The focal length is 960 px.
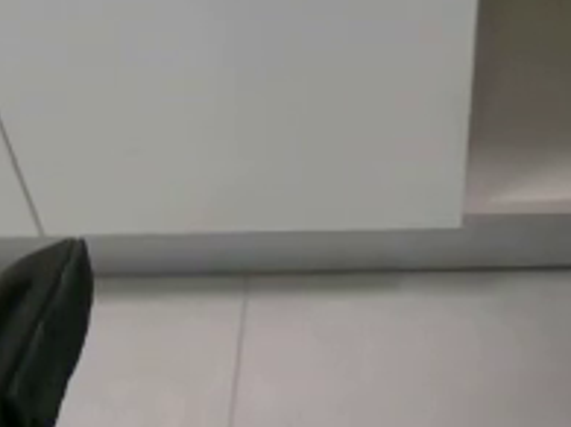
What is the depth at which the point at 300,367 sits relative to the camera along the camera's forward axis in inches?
35.43

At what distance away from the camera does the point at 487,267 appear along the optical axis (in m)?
0.968

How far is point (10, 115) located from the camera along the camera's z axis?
814 millimetres

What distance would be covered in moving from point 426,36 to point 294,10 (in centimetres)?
10.3

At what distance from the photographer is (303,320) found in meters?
0.940

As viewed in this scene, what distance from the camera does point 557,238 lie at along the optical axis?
94.3 centimetres

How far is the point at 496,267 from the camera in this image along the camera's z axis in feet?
3.174

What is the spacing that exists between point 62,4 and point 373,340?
40.8cm

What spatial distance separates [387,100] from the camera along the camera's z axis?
786 mm

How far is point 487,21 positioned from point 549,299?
1.086 feet

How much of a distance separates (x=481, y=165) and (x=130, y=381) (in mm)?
393

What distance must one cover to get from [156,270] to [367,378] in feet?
0.834

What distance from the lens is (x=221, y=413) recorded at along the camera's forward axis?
87.0cm

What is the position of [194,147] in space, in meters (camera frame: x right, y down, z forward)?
(-0.073, -0.054, 0.828)

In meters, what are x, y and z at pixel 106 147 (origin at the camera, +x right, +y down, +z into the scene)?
(-0.146, -0.053, 0.833)

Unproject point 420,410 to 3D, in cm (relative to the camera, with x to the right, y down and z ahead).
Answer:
(12.5, 18.1, 85.3)

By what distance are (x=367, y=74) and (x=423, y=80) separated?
45mm

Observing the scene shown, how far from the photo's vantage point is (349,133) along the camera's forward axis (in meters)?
0.808
